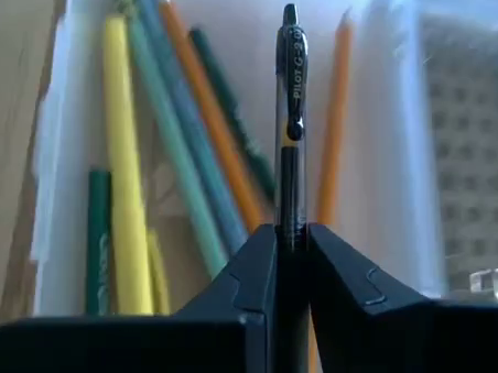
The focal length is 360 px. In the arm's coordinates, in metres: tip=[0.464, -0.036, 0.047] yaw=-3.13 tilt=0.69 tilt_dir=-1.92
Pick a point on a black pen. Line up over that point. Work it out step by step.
Black pen: pixel (292, 99)
Spot straight below the gripper: (249, 247)
Offset right in the picture ≈ -0.006 m, ignoring height (the point only appears right of the landing spot because of the viewpoint)
Offset up in the picture ≈ 0.035 m
Picture right, in the arm's axes = (cos(yaw), sin(yaw)) = (cos(-3.13), sin(-3.13)) = (-1.000, -0.012)
Picture up, in the arm's axes = (-sin(yaw), cos(yaw)) = (0.012, -1.000)
Move = offset right * picture right + offset up * picture up = -0.006 * (-1.000, -0.012) + 0.035 * (0.012, -1.000) = (0.006, -0.035) m
New position = tip + move = (0.464, -0.036) + (0.006, -0.035) = (0.470, -0.071) m
Length of the move = sqrt(0.006^2 + (-0.035)^2) = 0.036 m
Lined up before the move (within 0.02 m)? 0.036 >= 0.02, so no
